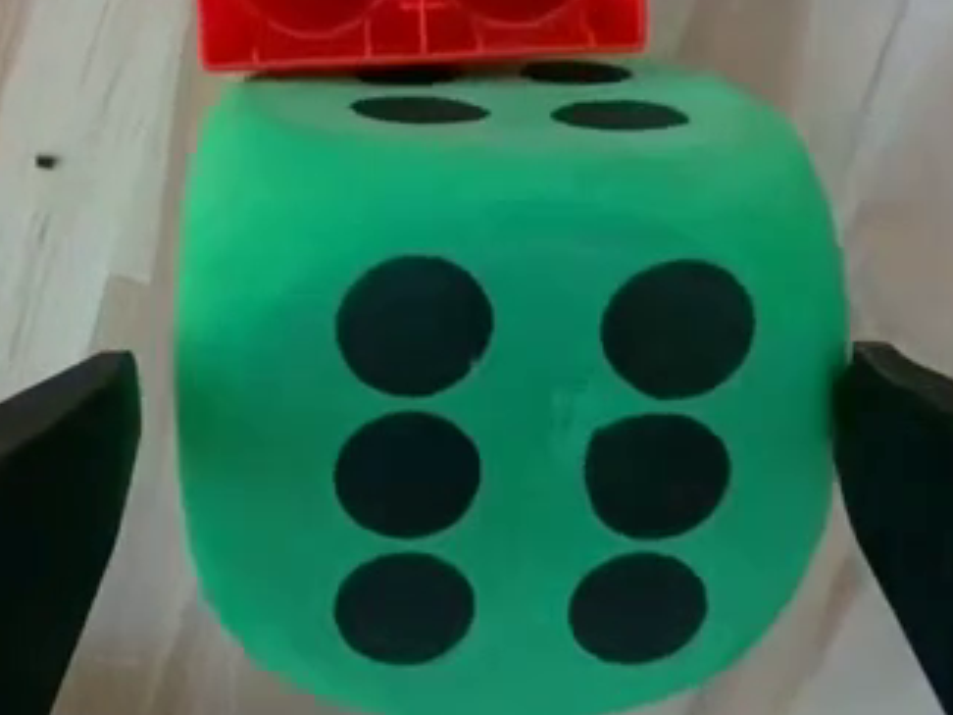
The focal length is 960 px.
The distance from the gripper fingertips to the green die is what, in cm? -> 1.0cm in a straight line.
